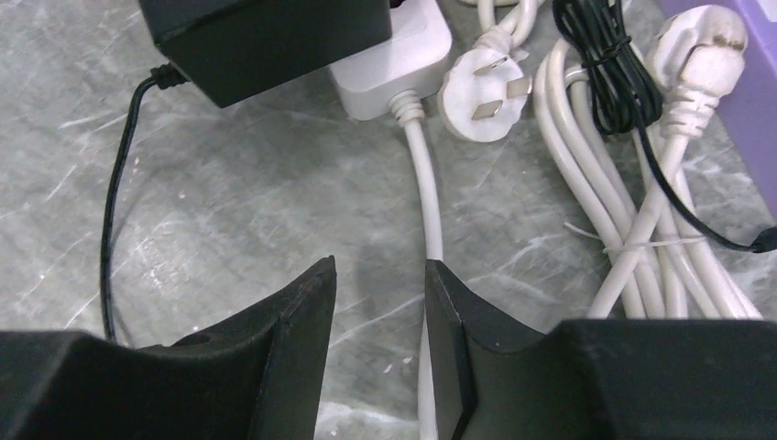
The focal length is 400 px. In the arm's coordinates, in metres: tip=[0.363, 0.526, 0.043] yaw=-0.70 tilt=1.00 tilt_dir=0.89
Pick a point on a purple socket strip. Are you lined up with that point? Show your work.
Purple socket strip: at (749, 107)
Spot straight below the gripper: (384, 268)
Offset right in the image ≈ 0.158 m
Offset up in the image ≈ 0.069 m
Image right, in the arm's axes = (cos(yaw), sin(yaw)) = (cos(-0.70), sin(-0.70)) = (0.765, -0.644)
Image up, in the arm's axes = (-sin(yaw), cos(yaw)) = (0.644, 0.765)
Move = offset right × image right + offset up × image up = 0.158 × (0.765, -0.644) + 0.069 × (0.644, 0.765) = (0.165, -0.049) m
Goal = tip + move = (0.363, 0.526) + (0.165, -0.049) = (0.528, 0.477) m
Distance to move = √(0.165² + (-0.049)²) = 0.172 m
Lined up (within 0.02 m)? 0.172 ≥ 0.02, so no
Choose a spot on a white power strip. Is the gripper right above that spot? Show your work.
White power strip: at (400, 66)
Spot straight below the gripper: (384, 268)
Offset right in the image ≈ 0.008 m
Offset up in the image ≈ 0.077 m
Image right, in the arm's axes = (cos(yaw), sin(yaw)) = (cos(-0.70), sin(-0.70)) = (0.765, -0.644)
Image up, in the arm's axes = (-sin(yaw), cos(yaw)) = (0.644, 0.765)
Move = offset right × image right + offset up × image up = 0.008 × (0.765, -0.644) + 0.077 × (0.644, 0.765) = (0.056, 0.054) m
Goal = tip + move = (0.363, 0.526) + (0.056, 0.054) = (0.419, 0.580) m
Distance to move = √(0.056² + 0.054²) = 0.078 m
Lined up (within 0.02 m)? 0.078 ≥ 0.02, so no
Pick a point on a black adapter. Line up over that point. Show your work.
Black adapter: at (241, 45)
Spot straight below the gripper: (384, 268)
Offset right in the image ≈ -0.041 m
Offset up in the image ≈ 0.067 m
Image right, in the arm's axes = (cos(yaw), sin(yaw)) = (cos(-0.70), sin(-0.70)) = (0.765, -0.644)
Image up, in the arm's axes = (-sin(yaw), cos(yaw)) = (0.644, 0.765)
Move = offset right × image right + offset up × image up = -0.041 × (0.765, -0.644) + 0.067 × (0.644, 0.765) = (0.012, 0.078) m
Goal = tip + move = (0.363, 0.526) + (0.012, 0.078) = (0.375, 0.604) m
Distance to move = √(0.012² + 0.078²) = 0.079 m
Lined up to begin with (within 0.02 m)? 0.079 ≥ 0.02, so no
